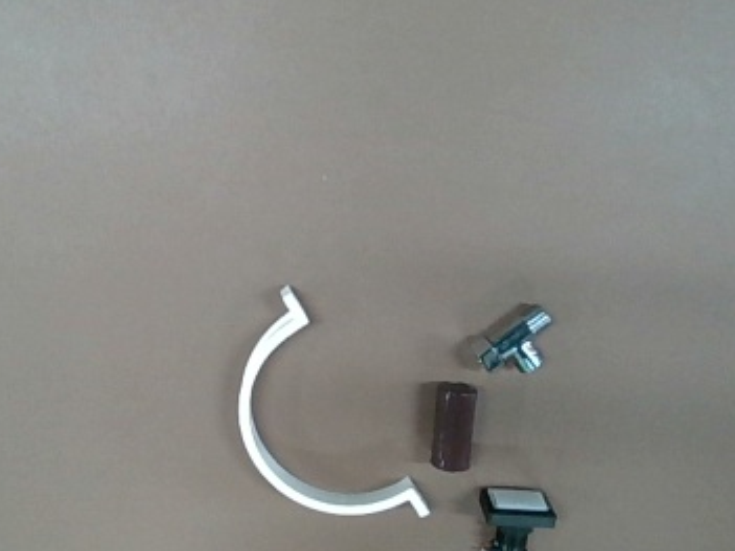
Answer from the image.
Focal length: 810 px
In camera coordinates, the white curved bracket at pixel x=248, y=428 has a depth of 58.7 centimeters.
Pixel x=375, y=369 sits 61.0 centimeters from the camera.
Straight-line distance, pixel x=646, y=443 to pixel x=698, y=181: 19.8 centimeters.
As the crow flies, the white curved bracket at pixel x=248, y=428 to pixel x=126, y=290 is 13.6 centimeters.
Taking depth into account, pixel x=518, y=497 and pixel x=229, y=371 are 23.7 centimeters apart.
